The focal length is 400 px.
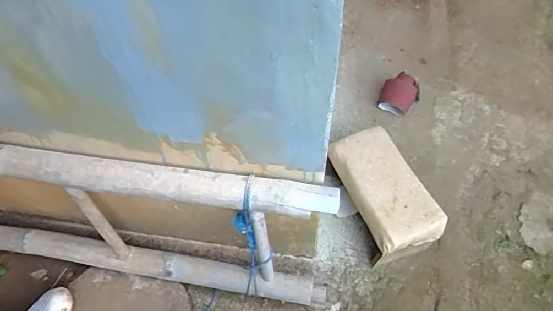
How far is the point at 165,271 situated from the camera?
1.028m

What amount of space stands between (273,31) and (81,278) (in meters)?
0.934

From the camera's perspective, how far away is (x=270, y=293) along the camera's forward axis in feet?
3.287

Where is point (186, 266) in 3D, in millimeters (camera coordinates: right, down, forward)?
(-231, 285, 1026)

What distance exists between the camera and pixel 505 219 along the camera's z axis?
45.34 inches

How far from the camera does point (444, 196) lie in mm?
1190

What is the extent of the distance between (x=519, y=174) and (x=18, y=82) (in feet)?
4.311

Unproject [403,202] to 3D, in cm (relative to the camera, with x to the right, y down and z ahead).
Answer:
(31.7, 11.8, 99.8)

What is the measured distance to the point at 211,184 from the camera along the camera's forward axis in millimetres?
758

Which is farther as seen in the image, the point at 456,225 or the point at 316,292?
the point at 456,225

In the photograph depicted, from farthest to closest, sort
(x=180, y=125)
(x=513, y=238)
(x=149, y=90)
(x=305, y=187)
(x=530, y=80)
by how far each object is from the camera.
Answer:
(x=530, y=80)
(x=513, y=238)
(x=305, y=187)
(x=180, y=125)
(x=149, y=90)

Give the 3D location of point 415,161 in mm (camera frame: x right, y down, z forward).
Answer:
(438, 19, 1254)

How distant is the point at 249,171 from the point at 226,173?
0.045 meters

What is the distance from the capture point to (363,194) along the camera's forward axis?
1.034m

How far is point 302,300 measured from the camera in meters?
0.984

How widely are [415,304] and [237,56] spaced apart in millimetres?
848

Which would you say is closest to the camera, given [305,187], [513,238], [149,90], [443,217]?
[149,90]

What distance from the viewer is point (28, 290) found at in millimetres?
1109

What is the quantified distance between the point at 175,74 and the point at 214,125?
4.96 inches

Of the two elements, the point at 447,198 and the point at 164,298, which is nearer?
the point at 164,298

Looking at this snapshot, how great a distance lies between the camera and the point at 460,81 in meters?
1.422

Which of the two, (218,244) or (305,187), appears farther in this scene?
(218,244)

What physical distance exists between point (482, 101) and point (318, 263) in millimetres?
791
